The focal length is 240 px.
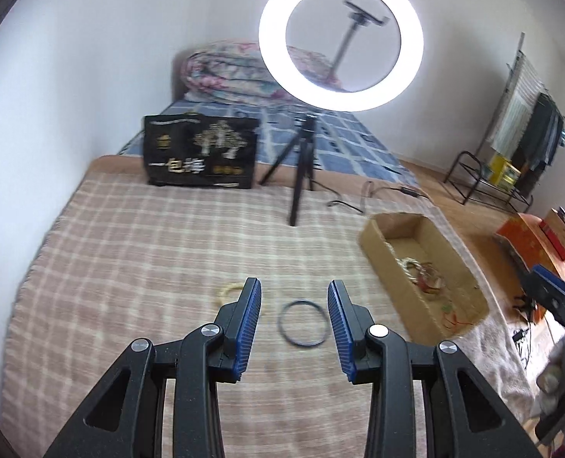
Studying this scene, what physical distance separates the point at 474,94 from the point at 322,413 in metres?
2.431

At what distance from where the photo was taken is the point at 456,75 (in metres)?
1.234

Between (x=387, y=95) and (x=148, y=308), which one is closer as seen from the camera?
(x=148, y=308)

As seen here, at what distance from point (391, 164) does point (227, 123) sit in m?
0.692

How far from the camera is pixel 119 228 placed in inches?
13.54

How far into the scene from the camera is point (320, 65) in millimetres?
883

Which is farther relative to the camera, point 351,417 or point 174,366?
point 351,417

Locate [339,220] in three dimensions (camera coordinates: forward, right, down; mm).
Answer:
(482, 116, -18)

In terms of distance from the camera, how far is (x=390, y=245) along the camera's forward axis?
1.468 feet

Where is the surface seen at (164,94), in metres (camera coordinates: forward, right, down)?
(0.815, -0.515, -0.576)

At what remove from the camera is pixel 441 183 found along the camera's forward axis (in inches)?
67.45

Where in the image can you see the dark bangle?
(302, 322)

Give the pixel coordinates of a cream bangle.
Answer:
(230,292)

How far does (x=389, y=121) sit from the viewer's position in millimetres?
1596

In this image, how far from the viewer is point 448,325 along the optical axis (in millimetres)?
317

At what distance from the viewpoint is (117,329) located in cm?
23.0

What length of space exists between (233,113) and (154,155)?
600mm

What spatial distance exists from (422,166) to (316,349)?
7.107ft

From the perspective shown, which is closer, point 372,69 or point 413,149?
point 372,69
